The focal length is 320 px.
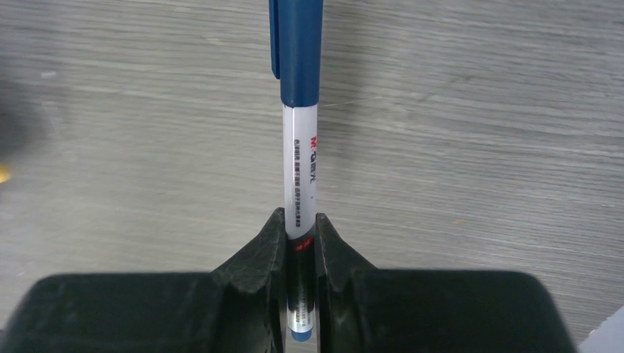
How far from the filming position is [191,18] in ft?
0.465

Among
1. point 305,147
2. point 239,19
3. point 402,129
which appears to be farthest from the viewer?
point 402,129

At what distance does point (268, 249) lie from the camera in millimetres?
97

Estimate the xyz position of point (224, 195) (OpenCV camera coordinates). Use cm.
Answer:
(-5.3, 1.0, 19.9)

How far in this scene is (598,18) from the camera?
0.127 metres

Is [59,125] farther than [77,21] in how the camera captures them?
Yes

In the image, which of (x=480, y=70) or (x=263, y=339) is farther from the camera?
(x=480, y=70)

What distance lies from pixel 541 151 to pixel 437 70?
0.072 meters

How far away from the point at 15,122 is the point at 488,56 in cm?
25.4

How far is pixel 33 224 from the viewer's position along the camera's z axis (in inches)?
9.13

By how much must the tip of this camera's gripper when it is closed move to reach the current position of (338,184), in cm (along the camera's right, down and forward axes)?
(2.0, -1.5, 3.7)

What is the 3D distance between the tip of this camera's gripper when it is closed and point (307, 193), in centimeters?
5.2

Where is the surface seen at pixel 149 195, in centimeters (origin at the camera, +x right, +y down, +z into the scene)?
(-10.2, 1.0, 20.5)

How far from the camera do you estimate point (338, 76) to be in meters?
0.151

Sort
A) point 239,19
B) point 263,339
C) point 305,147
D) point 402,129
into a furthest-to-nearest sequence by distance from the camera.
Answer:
point 402,129 → point 239,19 → point 305,147 → point 263,339

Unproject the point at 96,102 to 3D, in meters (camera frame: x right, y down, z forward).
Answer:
(-0.115, -0.042, 0.170)

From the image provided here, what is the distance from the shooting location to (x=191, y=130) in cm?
17.4

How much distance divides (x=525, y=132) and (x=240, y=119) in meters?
0.145

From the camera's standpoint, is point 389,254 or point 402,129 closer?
point 402,129

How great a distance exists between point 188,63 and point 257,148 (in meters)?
0.055

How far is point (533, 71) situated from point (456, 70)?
3.4 cm

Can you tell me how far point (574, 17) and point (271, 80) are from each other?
13.0 cm

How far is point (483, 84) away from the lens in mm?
146

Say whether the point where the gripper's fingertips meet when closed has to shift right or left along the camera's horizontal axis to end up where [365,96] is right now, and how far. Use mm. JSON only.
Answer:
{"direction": "right", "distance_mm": 31}

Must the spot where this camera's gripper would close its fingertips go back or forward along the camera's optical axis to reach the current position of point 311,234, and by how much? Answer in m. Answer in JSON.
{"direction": "back", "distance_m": 0.041}

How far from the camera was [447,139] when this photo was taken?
163 millimetres

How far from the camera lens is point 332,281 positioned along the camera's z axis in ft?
0.228
